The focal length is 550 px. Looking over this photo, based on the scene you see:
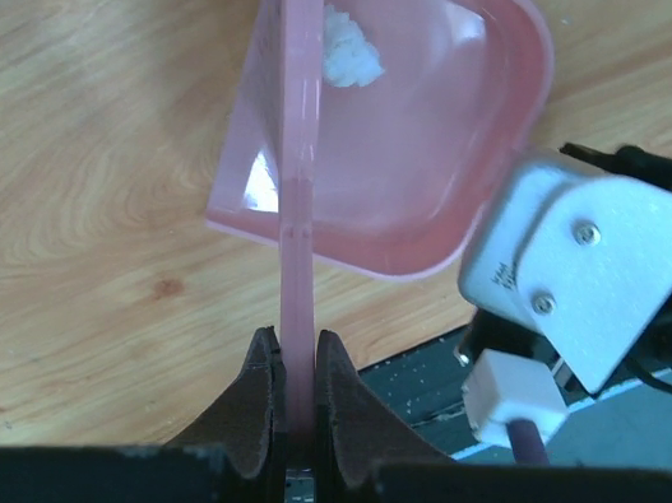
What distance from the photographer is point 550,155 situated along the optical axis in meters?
0.137

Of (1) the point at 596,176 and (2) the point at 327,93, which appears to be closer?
(1) the point at 596,176

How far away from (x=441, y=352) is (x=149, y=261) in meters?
0.196

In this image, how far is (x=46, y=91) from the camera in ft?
0.756

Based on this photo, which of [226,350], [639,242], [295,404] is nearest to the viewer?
[295,404]

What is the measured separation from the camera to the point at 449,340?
361mm

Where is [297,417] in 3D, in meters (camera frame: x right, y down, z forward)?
(-0.006, 0.027, 0.090)

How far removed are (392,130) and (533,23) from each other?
0.250 feet

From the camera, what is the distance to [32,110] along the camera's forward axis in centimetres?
23.3

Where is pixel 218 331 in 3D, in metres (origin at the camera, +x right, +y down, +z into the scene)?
(-0.069, 0.047, 0.317)

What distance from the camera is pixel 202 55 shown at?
238 mm

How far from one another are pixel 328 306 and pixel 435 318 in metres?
0.072

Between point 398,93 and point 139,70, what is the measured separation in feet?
0.386

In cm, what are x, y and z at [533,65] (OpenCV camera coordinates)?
(9.1, -8.6, 26.2)

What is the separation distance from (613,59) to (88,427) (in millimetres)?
362

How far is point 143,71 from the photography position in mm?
236

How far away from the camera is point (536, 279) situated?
13.5 cm

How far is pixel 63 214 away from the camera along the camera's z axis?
0.260 meters

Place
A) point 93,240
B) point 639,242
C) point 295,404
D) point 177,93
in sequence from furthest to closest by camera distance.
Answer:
point 93,240, point 177,93, point 639,242, point 295,404

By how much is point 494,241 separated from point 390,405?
26.5 cm

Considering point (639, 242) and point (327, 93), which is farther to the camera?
point (327, 93)

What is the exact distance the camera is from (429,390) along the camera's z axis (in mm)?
380

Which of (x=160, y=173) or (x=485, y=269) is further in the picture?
(x=160, y=173)
